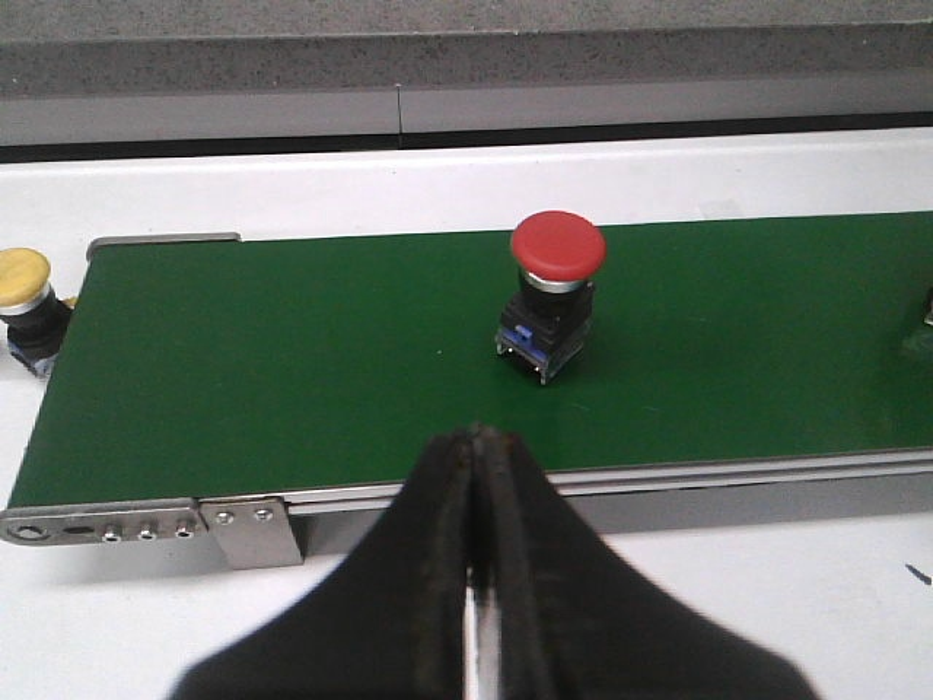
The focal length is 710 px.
Suppose a straight sweep across the picture passes the yellow button @ (24, 266) and then the red button @ (559, 247). Does it end on the right or left side?
right
Imagine arms parked at each side of the frame. Which arm, right or left, would need to stretch more to reach the yellow button @ (24, 266)?
right
